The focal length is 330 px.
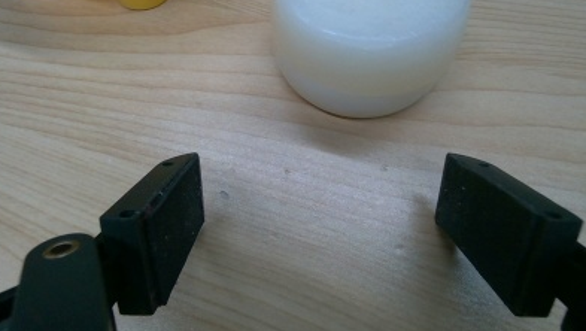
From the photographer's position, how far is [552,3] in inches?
5.80

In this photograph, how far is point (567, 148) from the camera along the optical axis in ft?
0.376

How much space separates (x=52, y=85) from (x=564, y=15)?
226 mm

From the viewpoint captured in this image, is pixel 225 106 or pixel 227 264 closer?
pixel 227 264

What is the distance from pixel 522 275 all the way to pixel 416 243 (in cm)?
3.8

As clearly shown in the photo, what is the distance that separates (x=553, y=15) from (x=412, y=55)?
10.3 cm

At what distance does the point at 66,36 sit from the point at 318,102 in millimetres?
125

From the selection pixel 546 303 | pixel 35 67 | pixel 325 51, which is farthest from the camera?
pixel 35 67

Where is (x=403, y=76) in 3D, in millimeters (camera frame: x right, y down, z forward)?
(33, -27, 97)

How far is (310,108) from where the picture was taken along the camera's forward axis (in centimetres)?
12.6

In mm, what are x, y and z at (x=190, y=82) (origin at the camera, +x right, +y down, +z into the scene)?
(-42, -34, 133)

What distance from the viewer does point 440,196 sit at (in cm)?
9.0

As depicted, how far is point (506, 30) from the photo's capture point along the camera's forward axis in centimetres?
14.1

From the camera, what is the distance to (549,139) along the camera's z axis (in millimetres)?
116

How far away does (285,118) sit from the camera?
0.407ft

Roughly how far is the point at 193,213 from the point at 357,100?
62 mm

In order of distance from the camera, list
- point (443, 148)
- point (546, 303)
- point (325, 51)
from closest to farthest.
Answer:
point (546, 303) < point (325, 51) < point (443, 148)

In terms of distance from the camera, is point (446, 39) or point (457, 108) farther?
point (457, 108)

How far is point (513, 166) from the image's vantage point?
0.368 ft

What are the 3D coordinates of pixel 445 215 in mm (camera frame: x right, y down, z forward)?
(44, 15, 94)

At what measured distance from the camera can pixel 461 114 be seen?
0.122 metres

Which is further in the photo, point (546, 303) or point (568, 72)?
point (568, 72)

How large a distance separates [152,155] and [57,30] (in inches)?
3.56
